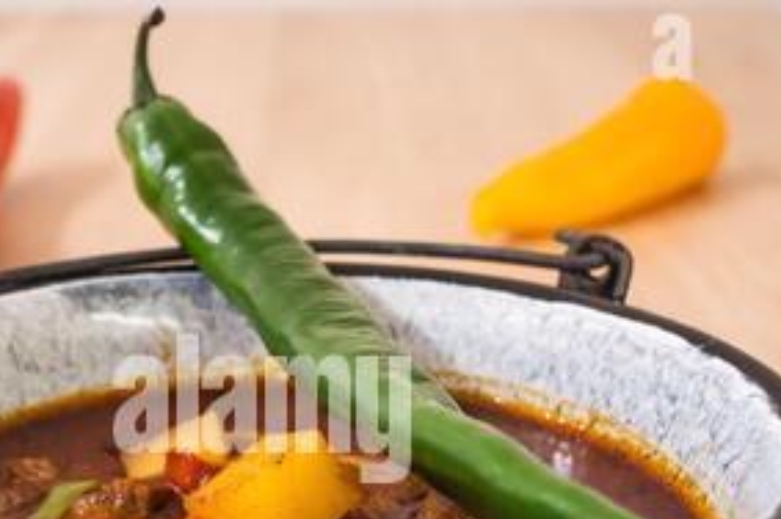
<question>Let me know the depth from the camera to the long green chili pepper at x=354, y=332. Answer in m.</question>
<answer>About 0.423 m</answer>
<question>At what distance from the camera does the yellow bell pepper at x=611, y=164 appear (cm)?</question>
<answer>About 73.4 cm</answer>
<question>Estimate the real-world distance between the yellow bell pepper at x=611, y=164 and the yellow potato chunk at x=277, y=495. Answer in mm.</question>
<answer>About 363 mm</answer>
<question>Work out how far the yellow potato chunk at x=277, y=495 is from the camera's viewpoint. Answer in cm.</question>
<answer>About 40.1 cm</answer>
